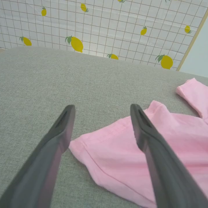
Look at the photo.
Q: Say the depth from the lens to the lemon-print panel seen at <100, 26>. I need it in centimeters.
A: 81 cm
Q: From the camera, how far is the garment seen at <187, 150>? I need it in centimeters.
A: 20 cm
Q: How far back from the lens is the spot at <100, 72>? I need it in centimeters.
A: 33 cm
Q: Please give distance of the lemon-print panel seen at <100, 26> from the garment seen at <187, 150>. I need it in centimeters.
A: 81 cm
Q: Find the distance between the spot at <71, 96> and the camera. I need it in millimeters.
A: 251 mm
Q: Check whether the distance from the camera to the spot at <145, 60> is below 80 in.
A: yes
